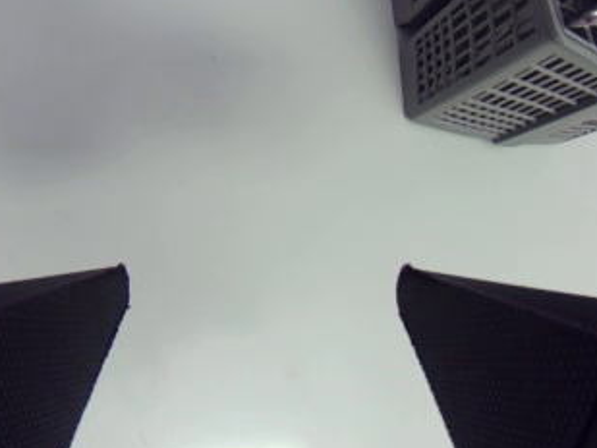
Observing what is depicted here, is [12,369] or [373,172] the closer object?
[12,369]

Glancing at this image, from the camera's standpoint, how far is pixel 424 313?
10.2 centimetres

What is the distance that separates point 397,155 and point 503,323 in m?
0.17

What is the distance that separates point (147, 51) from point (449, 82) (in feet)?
0.50

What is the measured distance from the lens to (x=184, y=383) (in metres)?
0.19

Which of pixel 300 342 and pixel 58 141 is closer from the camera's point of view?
pixel 58 141

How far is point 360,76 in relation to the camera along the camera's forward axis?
235 millimetres

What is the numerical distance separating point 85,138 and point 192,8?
0.09 m

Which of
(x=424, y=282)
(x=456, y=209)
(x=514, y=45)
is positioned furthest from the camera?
(x=456, y=209)

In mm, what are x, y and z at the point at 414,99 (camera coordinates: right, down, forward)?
(65, -67, 230)

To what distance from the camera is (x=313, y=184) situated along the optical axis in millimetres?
220

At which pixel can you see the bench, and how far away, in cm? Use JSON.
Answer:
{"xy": [250, 93], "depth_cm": 21.4}

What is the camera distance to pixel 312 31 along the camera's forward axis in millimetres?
229

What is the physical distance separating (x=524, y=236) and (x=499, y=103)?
10.6cm

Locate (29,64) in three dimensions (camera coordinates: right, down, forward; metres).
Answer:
(-0.134, -0.076, 0.179)

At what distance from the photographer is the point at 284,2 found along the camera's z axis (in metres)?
0.23

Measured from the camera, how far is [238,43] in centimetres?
21.4

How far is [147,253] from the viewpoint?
192mm
